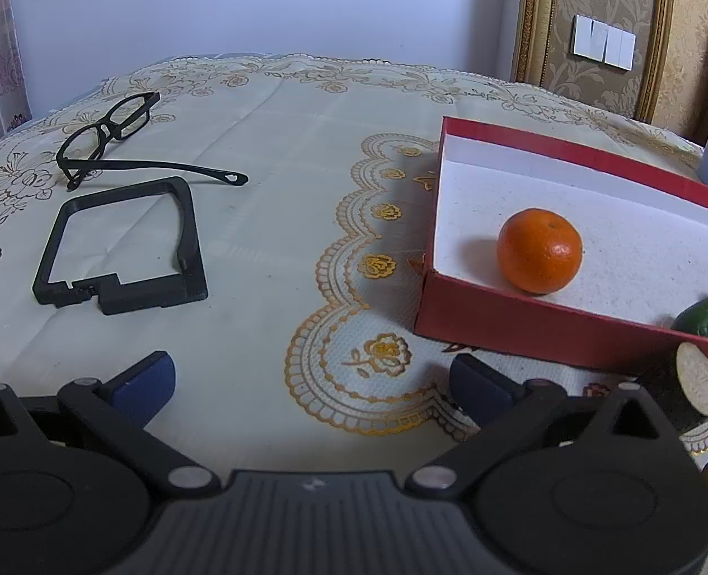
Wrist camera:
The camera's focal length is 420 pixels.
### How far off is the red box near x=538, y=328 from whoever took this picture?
150mm

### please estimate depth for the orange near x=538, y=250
175mm

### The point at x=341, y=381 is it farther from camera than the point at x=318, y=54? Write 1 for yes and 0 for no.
0

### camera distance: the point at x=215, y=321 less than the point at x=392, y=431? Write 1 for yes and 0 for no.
0

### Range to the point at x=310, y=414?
140mm

